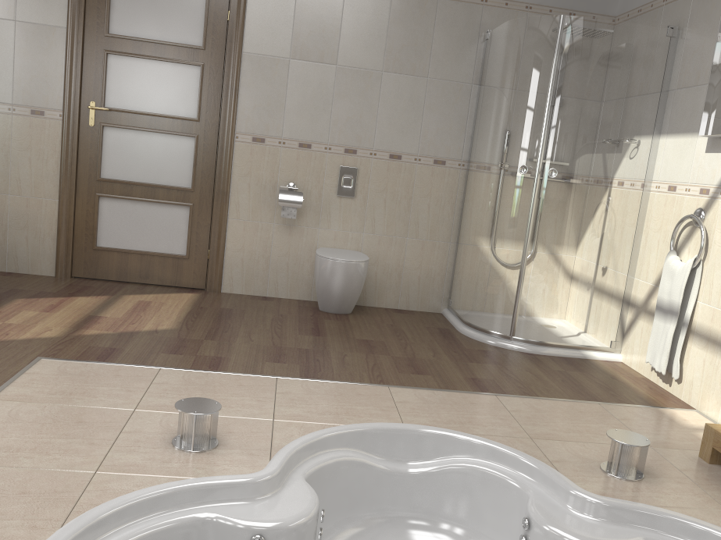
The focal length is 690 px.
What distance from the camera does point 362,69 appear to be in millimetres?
4529

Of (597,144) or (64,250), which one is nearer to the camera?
(597,144)

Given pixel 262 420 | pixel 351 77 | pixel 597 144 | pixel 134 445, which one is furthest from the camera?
pixel 351 77

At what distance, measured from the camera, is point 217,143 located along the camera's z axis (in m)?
4.55

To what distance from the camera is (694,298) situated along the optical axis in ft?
11.1

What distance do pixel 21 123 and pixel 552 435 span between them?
3.69 m

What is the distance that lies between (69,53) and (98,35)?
0.21m

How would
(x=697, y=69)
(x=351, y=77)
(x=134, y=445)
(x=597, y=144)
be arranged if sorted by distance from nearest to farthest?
(x=134, y=445)
(x=697, y=69)
(x=597, y=144)
(x=351, y=77)

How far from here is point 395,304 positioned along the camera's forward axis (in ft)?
15.8

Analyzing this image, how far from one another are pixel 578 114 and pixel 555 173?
0.35m

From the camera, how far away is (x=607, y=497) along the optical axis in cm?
219

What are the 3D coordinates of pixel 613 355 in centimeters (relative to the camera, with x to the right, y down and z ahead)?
(150, 51, 407)

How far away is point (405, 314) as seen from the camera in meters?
4.69

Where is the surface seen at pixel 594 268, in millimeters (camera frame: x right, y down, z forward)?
(1355, -7, 3983)

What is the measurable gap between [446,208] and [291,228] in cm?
106

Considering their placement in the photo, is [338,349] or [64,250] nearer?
[338,349]

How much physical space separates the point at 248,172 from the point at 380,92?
1.02m

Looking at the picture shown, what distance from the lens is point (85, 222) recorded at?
14.9ft

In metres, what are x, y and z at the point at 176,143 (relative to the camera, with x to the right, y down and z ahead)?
(-1.20, -0.82, 4.53)

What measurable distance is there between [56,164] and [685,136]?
3.74 meters

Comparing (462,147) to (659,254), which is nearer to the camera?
(659,254)

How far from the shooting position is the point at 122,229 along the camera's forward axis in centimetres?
459

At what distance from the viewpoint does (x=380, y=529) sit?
2556 mm
